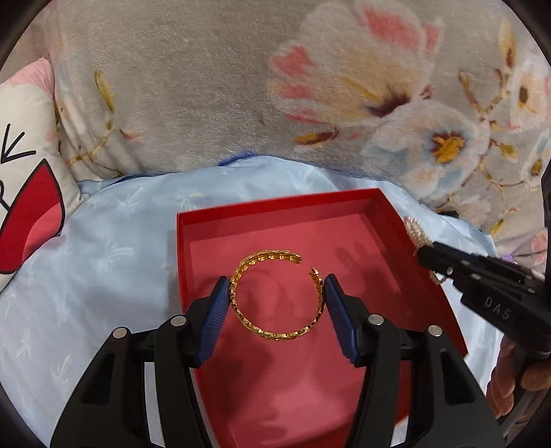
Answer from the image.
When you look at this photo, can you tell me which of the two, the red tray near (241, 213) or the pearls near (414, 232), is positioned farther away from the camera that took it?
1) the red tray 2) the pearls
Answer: 1) the red tray
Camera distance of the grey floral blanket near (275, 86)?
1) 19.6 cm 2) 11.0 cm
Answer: 1) 19.6 cm
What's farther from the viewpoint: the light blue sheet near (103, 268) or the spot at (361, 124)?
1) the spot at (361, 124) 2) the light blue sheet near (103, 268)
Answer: 1) the spot at (361, 124)
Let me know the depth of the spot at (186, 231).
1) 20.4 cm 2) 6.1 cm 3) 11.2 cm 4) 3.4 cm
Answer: 1) 20.4 cm
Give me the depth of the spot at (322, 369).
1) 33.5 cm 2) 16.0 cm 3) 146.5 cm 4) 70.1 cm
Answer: 2) 16.0 cm
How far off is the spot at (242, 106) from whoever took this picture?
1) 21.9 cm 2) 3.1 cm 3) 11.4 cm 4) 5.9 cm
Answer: 1) 21.9 cm
